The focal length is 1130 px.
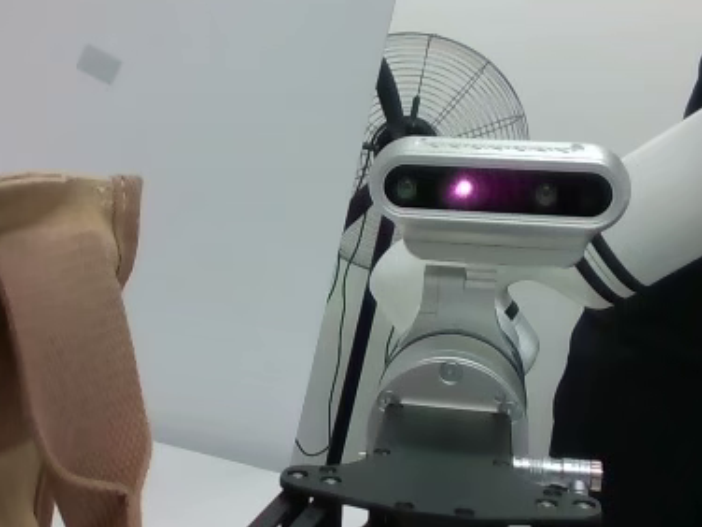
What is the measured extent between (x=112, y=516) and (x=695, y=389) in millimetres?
805

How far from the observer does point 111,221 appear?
0.29m

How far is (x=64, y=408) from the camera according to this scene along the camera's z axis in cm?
22.9

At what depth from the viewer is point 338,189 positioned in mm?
883

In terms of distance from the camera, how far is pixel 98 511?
0.23 metres

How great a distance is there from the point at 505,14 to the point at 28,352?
6.040 feet

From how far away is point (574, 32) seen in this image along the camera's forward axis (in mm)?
1984

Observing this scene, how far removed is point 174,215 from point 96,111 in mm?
101

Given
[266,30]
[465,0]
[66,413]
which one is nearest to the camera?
[66,413]

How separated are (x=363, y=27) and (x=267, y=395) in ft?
0.97

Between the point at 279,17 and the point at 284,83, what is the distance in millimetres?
49

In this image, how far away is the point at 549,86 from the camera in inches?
78.61

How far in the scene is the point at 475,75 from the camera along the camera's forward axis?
75.71 inches

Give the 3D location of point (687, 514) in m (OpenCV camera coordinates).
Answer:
(0.281, 0.211, 0.980)

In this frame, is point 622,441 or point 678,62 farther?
point 678,62

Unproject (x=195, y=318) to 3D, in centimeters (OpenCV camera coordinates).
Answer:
(-12.3, 4.4, 89.3)

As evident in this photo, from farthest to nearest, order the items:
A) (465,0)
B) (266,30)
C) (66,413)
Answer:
1. (465,0)
2. (266,30)
3. (66,413)

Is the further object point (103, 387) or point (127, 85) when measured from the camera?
point (127, 85)

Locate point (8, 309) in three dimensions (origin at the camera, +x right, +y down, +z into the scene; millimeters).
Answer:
(-68, 9, 222)

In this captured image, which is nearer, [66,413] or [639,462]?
[66,413]

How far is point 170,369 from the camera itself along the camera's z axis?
89.6 centimetres

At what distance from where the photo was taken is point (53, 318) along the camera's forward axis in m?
0.23

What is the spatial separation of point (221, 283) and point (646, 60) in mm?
1303
